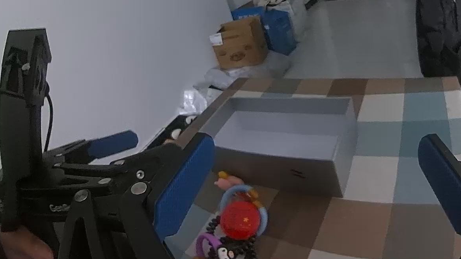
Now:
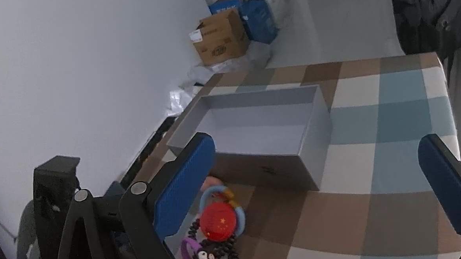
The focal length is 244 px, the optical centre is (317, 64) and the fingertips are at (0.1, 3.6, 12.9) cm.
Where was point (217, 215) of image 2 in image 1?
[240, 214]
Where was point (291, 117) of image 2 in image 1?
[321, 125]
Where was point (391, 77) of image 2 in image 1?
[414, 97]
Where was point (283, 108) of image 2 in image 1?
[313, 116]
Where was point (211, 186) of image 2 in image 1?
[235, 185]
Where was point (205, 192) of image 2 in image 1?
[228, 191]
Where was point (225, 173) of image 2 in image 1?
[250, 174]
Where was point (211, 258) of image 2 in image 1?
[231, 256]
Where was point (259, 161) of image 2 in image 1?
[289, 164]
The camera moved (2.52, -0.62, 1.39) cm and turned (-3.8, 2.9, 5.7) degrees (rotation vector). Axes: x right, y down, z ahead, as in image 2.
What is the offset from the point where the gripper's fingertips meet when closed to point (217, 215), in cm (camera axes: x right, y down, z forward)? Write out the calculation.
Match in image 1: (240, 214)
Lens distortion: too large to triangulate
Depth ≈ 18.4 cm
Right of the camera ≈ -9.5 cm
Down from the camera ≈ 14.3 cm
Offset = (right, down, depth) - fingertips = (-9.5, 14.3, 18.4) - (0.1, 3.6, 12.9) = (-9.6, 10.7, 5.5) cm
Is that point where the fingertips would close? no
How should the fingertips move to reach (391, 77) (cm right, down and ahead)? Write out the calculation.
Match in image 1: (414, 97)
Lens distortion: too large to triangulate
Depth ≈ 33.0 cm
Right of the camera ≈ 10.2 cm
Down from the camera ≈ 1.9 cm
Offset = (right, down, depth) - fingertips = (10.2, 1.9, 33.0) - (0.1, 3.6, 12.9) = (10.1, -1.7, 20.1) cm
Is that point where the fingertips would close? no
